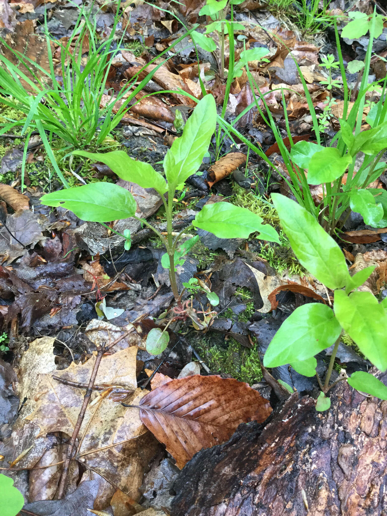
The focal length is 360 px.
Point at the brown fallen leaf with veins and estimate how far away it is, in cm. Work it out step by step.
Pixel: (101, 420)
Opposite edges: (66, 370), (138, 497)
Span in pixels = sqrt((138 - 66)^2 + (497 - 370)^2) = 146 px
Real span ≈ 11.5 cm
Depth = focal length * real span / span in pixels = 360 * 11.5 / 146 = 28.4 cm
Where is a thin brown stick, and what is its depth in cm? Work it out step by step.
Pixel: (79, 422)
Opposite edges: (58, 498), (102, 347)
Span in pixels = sqrt((102 - 58)^2 + (498 - 347)^2) = 157 px
Real span ≈ 12.1 cm
Depth = focal length * real span / span in pixels = 360 * 12.1 / 157 = 27.7 cm
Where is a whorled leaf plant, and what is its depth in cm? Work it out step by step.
Pixel: (175, 177)
Opposite edges: (43, 196), (276, 233)
Span in pixels = sqrt((276 - 43)^2 + (233 - 196)^2) = 236 px
Real span ≈ 16.0 cm
Depth = focal length * real span / span in pixels = 360 * 16.0 / 236 = 24.4 cm
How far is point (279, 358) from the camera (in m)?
0.195
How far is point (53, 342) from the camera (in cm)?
32.4
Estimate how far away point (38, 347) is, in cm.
31.9
